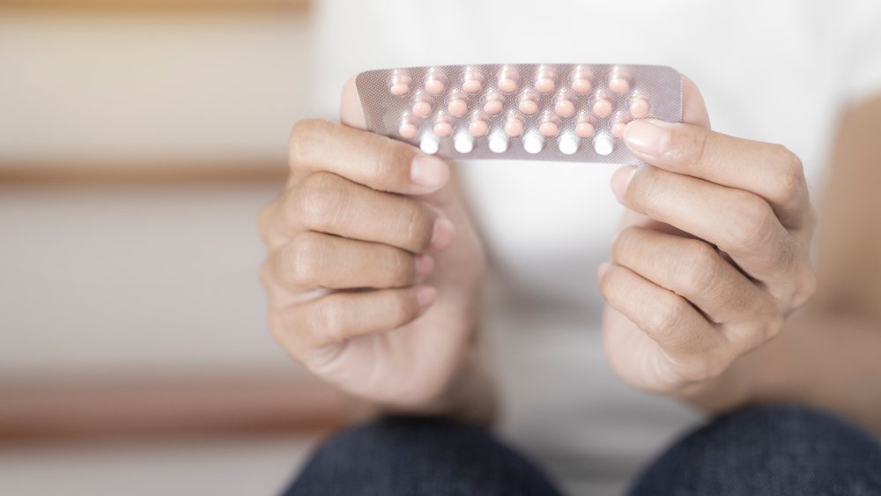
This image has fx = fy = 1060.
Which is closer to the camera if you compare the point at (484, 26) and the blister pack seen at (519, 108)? The blister pack seen at (519, 108).
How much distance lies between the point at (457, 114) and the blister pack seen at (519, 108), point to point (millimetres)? 18 millimetres.
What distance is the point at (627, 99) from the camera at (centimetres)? 30.5 centimetres.
